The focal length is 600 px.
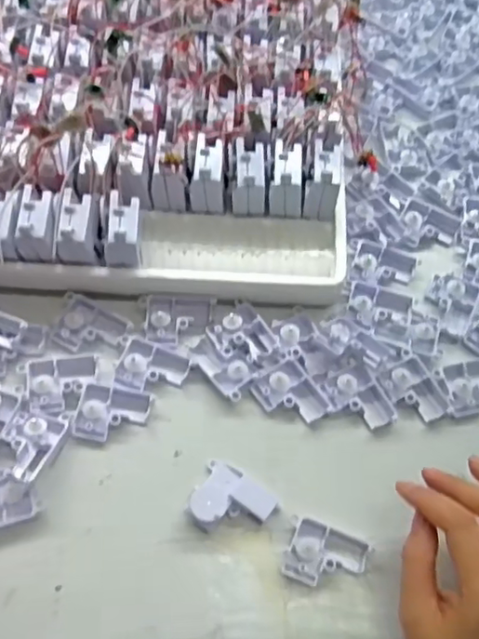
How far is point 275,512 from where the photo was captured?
0.368 metres

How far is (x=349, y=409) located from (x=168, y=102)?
25.4 cm

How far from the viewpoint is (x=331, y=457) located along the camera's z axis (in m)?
0.391

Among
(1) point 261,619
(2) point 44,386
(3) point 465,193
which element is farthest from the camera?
(3) point 465,193

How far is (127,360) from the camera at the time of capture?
0.403 meters

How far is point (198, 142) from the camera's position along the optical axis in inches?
16.96

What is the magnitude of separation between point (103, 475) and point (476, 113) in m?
0.429

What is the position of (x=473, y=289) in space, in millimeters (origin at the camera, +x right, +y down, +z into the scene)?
(173, -21, 445)

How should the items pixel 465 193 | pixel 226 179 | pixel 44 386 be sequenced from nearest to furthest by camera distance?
pixel 44 386
pixel 226 179
pixel 465 193

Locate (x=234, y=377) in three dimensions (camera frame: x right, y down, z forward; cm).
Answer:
(-0.3, 4.0, 40.7)

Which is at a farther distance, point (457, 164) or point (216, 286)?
point (457, 164)

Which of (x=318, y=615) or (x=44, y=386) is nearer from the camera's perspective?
(x=318, y=615)

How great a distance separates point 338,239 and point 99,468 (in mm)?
227

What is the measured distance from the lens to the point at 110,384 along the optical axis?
40.6 centimetres

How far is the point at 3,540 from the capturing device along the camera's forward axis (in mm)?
359

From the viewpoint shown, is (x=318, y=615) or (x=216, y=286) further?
(x=216, y=286)

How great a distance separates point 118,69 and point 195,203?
117mm

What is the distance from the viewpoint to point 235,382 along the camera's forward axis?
1.332 feet

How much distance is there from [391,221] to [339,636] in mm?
298

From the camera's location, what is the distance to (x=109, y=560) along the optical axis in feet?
1.159

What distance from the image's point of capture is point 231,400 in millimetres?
398

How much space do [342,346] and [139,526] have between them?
0.176m

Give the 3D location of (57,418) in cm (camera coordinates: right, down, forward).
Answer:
(-11.7, 6.4, 38.7)
